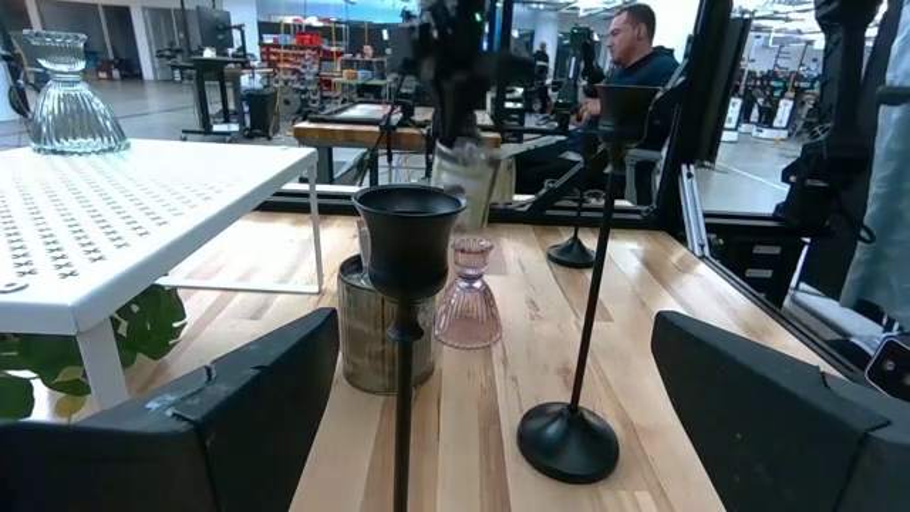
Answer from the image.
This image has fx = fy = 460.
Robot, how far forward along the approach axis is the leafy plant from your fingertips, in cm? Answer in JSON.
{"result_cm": 18.8}
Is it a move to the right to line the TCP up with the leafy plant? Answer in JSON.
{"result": false}
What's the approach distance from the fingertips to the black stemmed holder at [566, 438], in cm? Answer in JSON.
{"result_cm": 14.7}
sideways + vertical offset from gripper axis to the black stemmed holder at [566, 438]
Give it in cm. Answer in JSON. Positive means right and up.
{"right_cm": 6.0, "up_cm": -15.8}
